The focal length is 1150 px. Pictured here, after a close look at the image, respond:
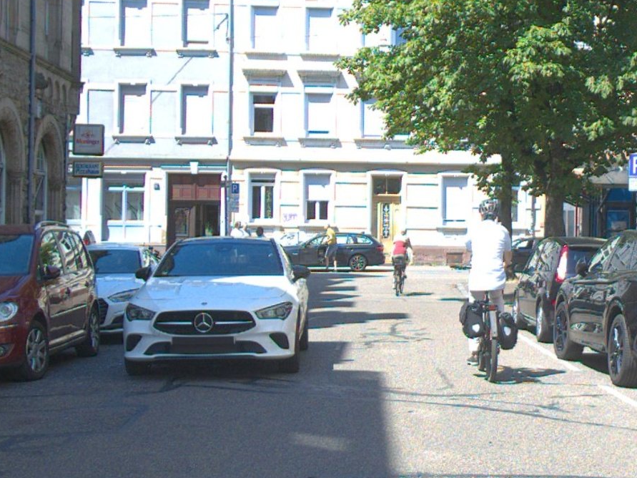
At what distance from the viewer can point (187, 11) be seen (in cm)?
5094

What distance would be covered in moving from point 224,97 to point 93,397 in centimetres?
4041

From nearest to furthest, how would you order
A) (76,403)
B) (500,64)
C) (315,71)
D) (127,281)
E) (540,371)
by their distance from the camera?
(76,403) < (540,371) < (127,281) < (500,64) < (315,71)

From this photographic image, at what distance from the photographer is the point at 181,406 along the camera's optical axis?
1027 cm

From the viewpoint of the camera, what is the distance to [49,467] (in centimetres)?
782

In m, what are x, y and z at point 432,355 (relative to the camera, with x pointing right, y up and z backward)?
(1.46, -1.42, -14.76)

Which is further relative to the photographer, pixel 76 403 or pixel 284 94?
pixel 284 94

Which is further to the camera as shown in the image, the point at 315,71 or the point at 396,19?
the point at 315,71

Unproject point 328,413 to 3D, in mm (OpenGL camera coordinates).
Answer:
(87, -1370, -9573)

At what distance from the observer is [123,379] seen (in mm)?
12259

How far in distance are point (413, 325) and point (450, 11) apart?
583 cm

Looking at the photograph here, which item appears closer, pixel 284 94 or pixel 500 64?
pixel 500 64

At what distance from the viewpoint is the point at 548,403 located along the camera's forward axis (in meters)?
10.2

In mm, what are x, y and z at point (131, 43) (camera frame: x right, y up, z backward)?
(-7946, 8013, -51009)

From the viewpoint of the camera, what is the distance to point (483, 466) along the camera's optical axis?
7422mm

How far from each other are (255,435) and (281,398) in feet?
6.41

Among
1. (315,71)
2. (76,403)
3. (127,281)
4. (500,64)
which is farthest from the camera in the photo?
(315,71)

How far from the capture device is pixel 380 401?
10.2 m

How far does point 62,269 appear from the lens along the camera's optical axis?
1319 centimetres

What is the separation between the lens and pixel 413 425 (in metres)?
8.90

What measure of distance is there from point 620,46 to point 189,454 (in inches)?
666

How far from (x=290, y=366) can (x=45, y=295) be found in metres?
2.73

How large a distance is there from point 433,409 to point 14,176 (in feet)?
65.3
